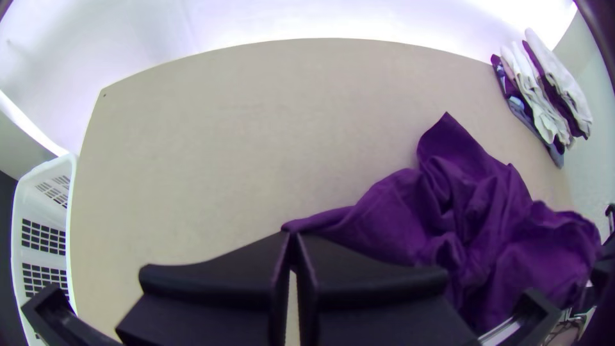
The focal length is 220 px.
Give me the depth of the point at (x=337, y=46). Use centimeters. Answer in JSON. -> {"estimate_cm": 31.6}
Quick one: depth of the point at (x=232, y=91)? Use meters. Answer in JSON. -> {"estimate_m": 0.277}
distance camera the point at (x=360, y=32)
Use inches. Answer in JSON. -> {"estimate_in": 14.0}
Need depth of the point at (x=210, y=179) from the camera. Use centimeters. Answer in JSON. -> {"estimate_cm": 23.4}
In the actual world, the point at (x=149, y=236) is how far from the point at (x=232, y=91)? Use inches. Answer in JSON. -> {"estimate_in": 8.4}
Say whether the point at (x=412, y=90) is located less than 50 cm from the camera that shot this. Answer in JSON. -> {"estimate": true}
